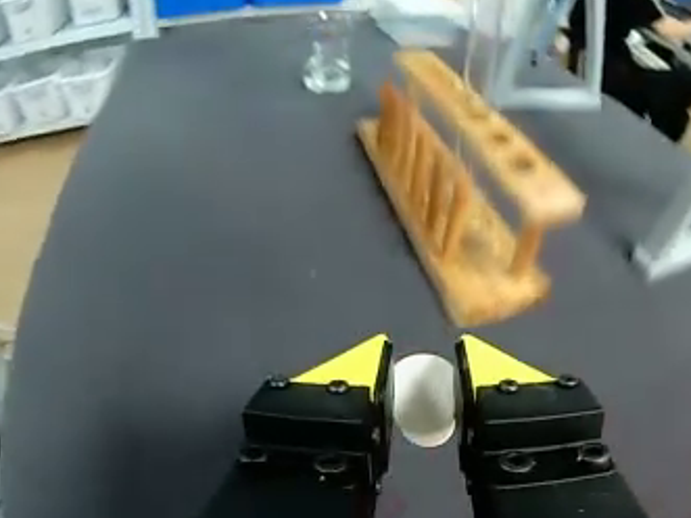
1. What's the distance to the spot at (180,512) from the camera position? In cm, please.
roughly 18.4 cm
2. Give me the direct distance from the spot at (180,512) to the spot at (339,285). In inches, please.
roughly 6.9 in
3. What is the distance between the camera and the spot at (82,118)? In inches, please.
roughly 70.1 in
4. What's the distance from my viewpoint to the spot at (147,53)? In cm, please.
roughly 62.0 cm
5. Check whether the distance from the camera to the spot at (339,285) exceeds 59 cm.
no
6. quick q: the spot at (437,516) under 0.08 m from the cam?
no
